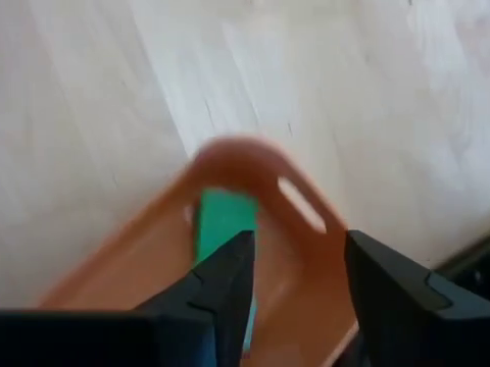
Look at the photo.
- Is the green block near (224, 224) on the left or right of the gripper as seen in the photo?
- Should be left.
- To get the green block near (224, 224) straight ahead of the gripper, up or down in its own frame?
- You'd move down.
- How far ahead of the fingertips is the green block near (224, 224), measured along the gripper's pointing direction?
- Estimated 2.7 inches.
